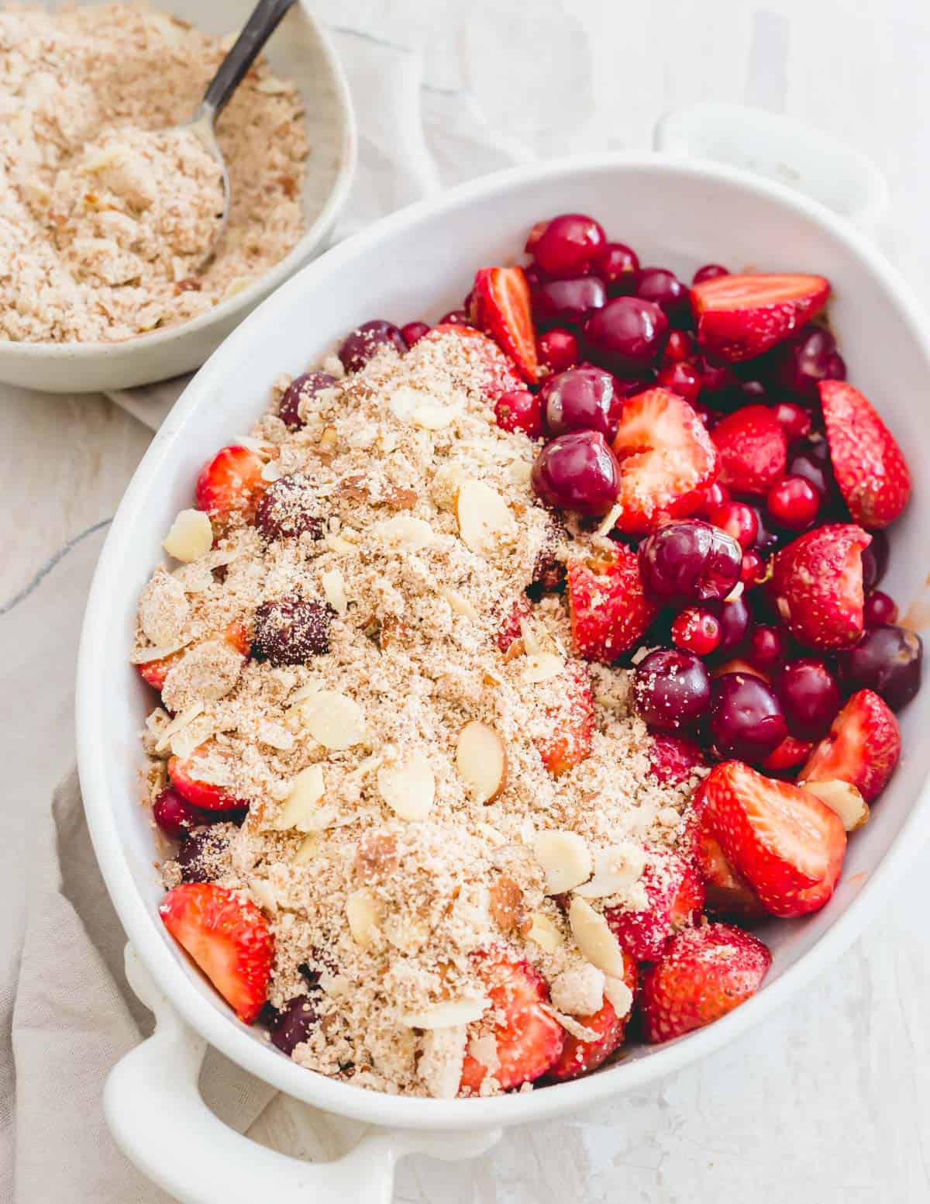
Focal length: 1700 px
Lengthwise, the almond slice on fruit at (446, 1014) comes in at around 2 cm.
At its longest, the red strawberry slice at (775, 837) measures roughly 4 cm.
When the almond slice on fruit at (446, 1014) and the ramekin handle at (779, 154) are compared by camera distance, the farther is the ramekin handle.
